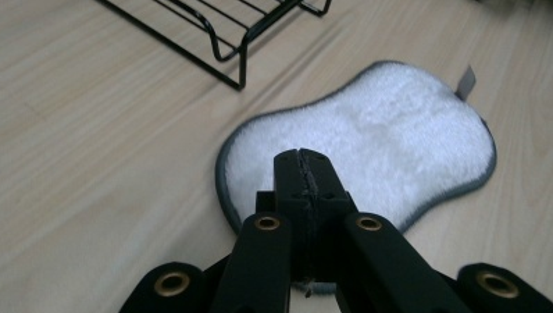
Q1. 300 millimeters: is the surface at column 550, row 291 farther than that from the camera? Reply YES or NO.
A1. NO.

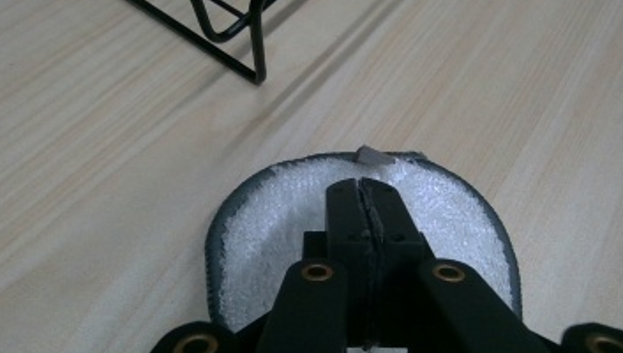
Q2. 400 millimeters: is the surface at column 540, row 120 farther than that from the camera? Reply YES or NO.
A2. NO.

